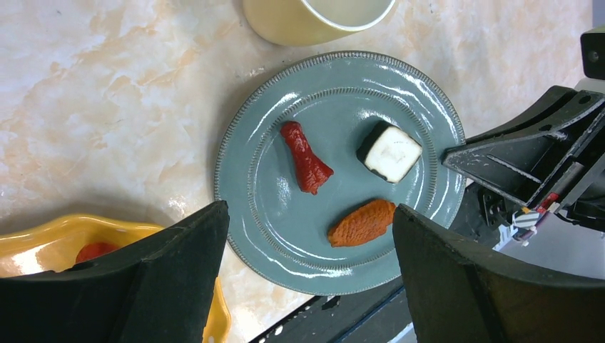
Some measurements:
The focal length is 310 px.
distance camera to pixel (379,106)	271 mm
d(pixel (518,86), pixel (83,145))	513 mm
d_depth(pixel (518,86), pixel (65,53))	236 mm
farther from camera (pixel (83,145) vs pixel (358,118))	pixel (358,118)
